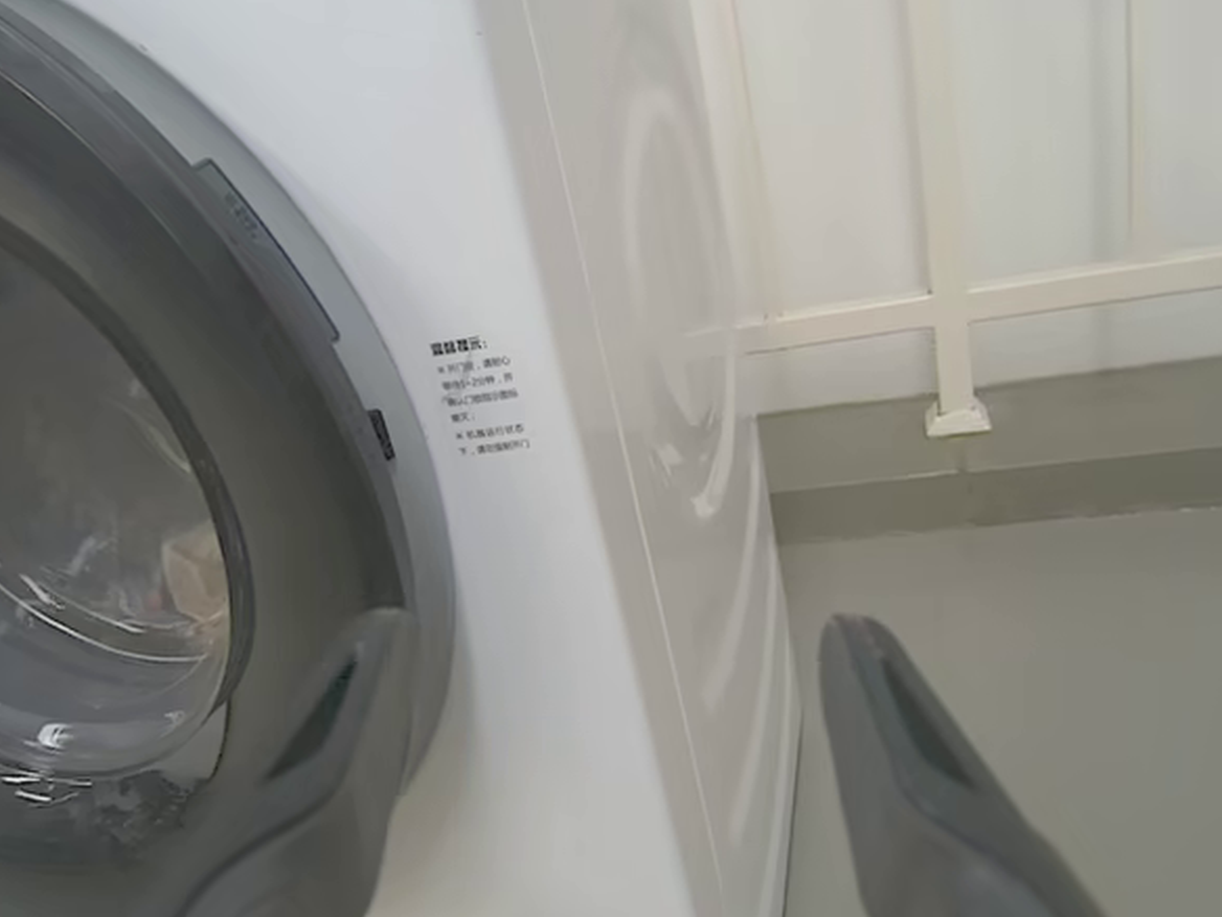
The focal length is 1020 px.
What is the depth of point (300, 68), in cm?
33.5
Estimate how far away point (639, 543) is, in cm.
42.5
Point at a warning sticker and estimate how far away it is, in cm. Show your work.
Location: (480, 390)
Endpoints: (469, 337), (491, 454)
Span in the image = sqrt((491 - 469)**2 + (454 - 337)**2) = 119 px
Real span ~ 4.4 cm
Distance from the camera = focal length * real span / span in the image = 1020 * 4.4 / 119 = 37.7 cm
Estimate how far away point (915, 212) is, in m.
1.044
